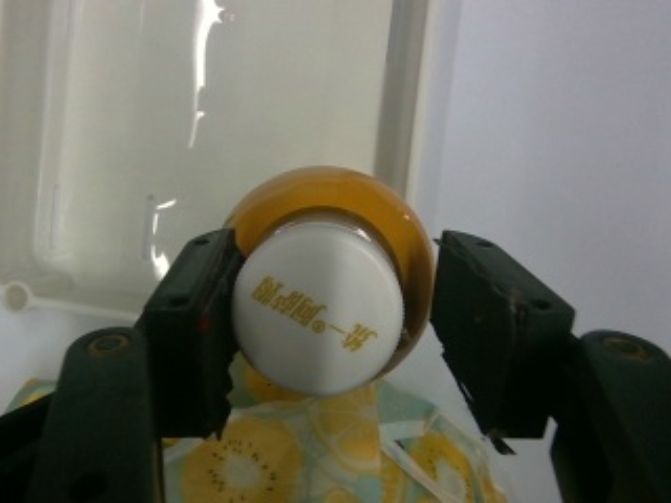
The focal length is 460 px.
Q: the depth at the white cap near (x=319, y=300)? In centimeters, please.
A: 8.5 centimeters
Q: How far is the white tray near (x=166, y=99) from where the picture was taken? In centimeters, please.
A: 24.3 centimeters
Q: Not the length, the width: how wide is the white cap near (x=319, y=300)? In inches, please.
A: 1.2 inches
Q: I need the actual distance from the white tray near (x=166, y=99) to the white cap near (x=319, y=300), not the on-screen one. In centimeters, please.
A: 19.7 centimeters
